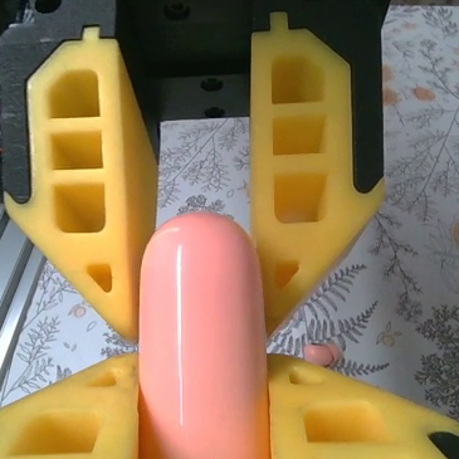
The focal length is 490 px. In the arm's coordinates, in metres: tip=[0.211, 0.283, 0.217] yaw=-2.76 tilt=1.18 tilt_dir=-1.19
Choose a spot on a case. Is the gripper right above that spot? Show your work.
Case: pixel (203, 332)
Going straight down, the gripper lands at: (202, 380)
Gap right in the picture: about 0.000 m
Gap up in the picture: about -0.002 m
Picture right, in the arm's axes = (cos(yaw), sin(yaw)) = (cos(-2.76), sin(-2.76)) = (-0.928, -0.372)
Picture up, in the arm's axes = (-sin(yaw), cos(yaw)) = (0.372, -0.928)
Move = gap right * picture right + gap up * picture up = 0.000 * (-0.928, -0.372) + (-0.002) * (0.372, -0.928) = (-0.001, 0.002) m
Target = tip + move = (0.211, 0.283) + (-0.001, 0.002) = (0.210, 0.285) m
Distance to move = sqrt((-0.001)^2 + 0.002^2) = 0.002 m
Lined up (within 0.02 m)? 0.002 < 0.02, so yes
